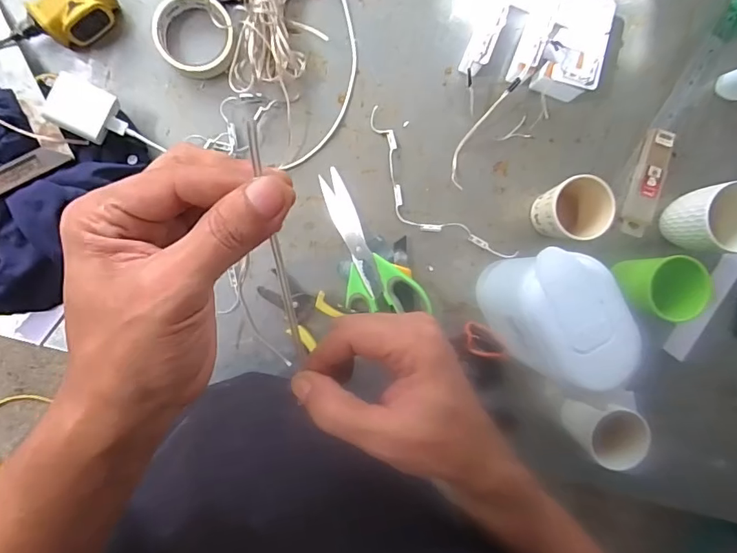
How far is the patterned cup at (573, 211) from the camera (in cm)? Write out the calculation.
Edge pixels: (529, 209), (616, 209)
Real span ≈ 10.3 cm
Apparent span = 616 - 529 = 87 px
Focal length ≈ 470 px
Distance from the camera = focal length × real span / apparent span = 470 × 10.3 / 87 = 55.6 cm
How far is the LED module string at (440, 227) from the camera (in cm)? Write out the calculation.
Edge pixels: (372, 106), (515, 257)
Real span ≈ 26.0 cm
Apparent span = √((515 - 372)² + (257 - 106)²) = 208 px
Distance from the camera = focal length × real span / apparent span = 470 × 26.0 / 208 = 58.8 cm
